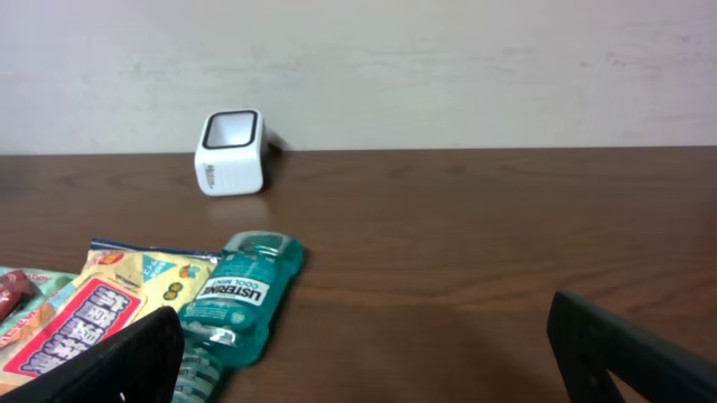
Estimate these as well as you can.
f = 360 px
Answer true or false: in the wrist camera view, the gripper is to the right of the bottle at pixel <227, 317>.
Answer: true
Suppose the snack bag at pixel <130, 283> gets flicked horizontally so it crosses the whole picture before leaving. Does it go right or left?
Answer: right
Would the snack bag at pixel <130, 283> be on the left or right hand side of a person facing the camera head-on?
Answer: right
